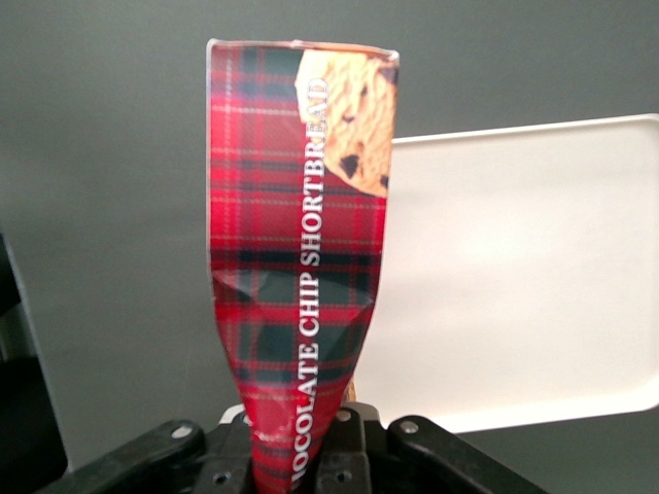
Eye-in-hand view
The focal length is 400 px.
> How much is the distance from the worktop @ [103, 206] to the red cookie box @ [299, 257]? Use mm.
302 mm or so.
> I need to know if the spot at [615, 121] is closer than 210 mm to the camera. Yes or no?
No
> Find the real distance, not the image one, between the spot at [615, 121] and the spot at [450, 262]. Use mm.
Roughly 173 mm.
> What depth would a depth sensor at the camera report for the red cookie box @ [299, 257]? Use mm.
Estimated at 82 mm.
> How far is the spot at [273, 20] beyond the spot at [335, 276] as seen from the camera? Use mm.
The spot at [273, 20] sits 214 mm further back.
> From this vantage point, how far off is the worktop @ [103, 206]? Use mm.
It's 323 mm away.
> For this image, determine the depth of the spot at [406, 216]. Use mm.
Roughly 322 mm.
> Could you work out the distance between the spot at [335, 276] and the spot at [273, 20]? Use mm.
Just about 283 mm.
